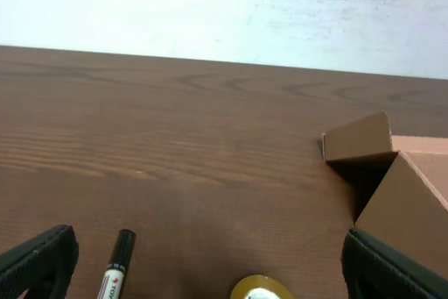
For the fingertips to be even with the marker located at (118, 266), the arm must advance 3.6 in.
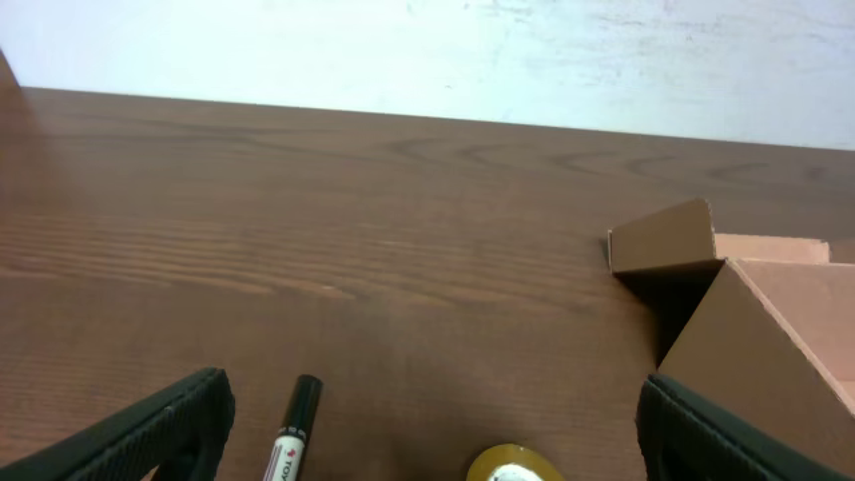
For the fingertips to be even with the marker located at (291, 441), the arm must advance 3.4 in.
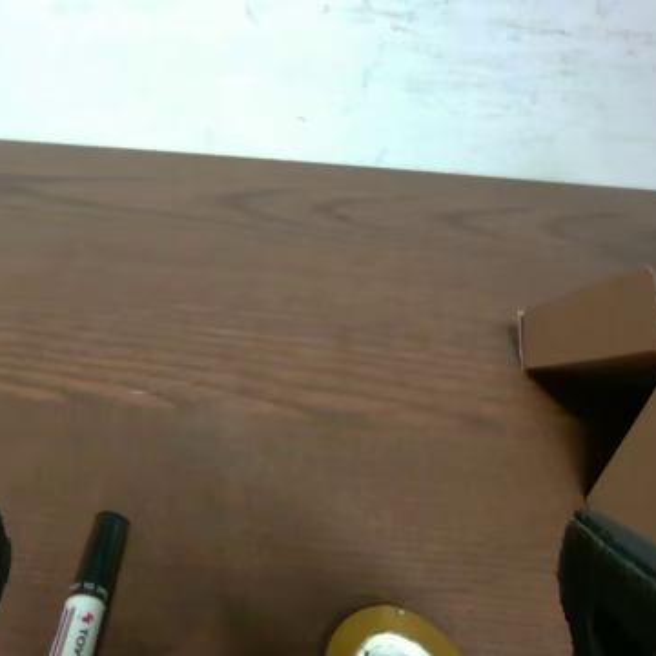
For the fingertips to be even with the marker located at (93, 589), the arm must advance 3.6 in.
